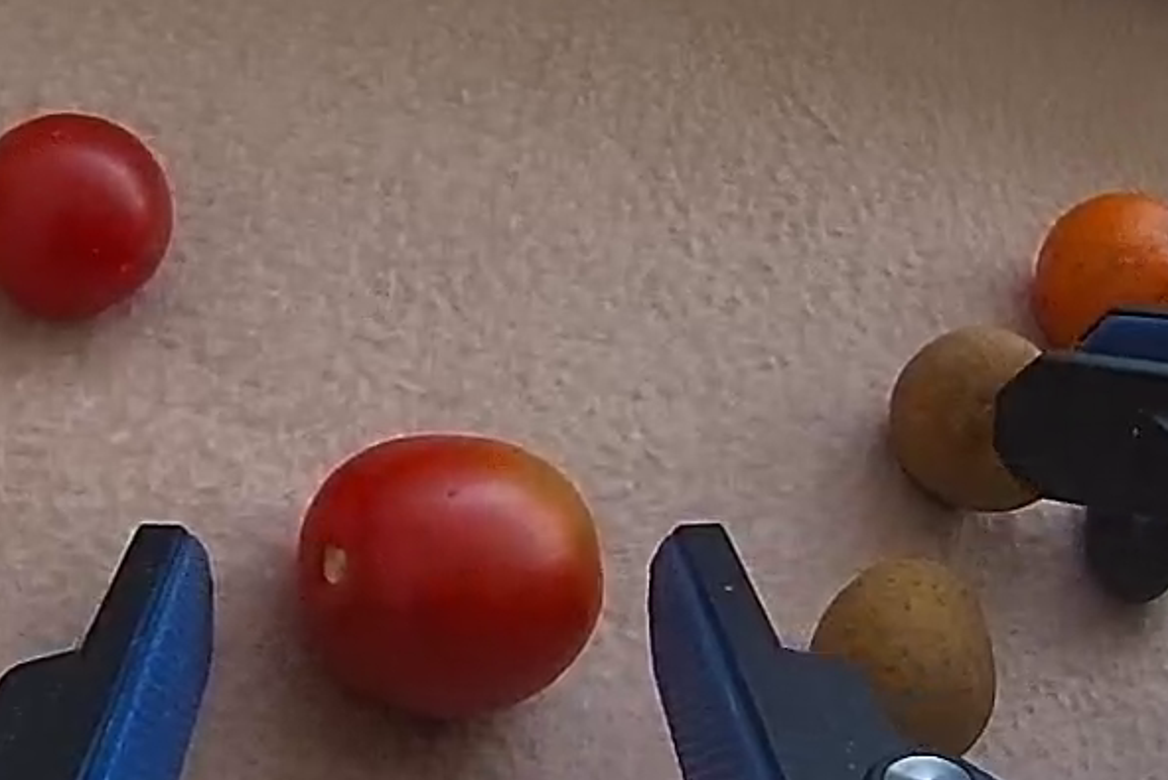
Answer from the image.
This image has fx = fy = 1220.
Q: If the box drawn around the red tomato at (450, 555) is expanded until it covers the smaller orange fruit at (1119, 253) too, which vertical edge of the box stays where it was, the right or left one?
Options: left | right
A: left
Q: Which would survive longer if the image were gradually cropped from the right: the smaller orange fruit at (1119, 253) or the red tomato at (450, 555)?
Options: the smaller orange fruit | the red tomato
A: the red tomato
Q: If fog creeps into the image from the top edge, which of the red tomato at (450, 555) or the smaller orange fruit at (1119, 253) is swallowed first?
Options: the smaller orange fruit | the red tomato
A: the smaller orange fruit
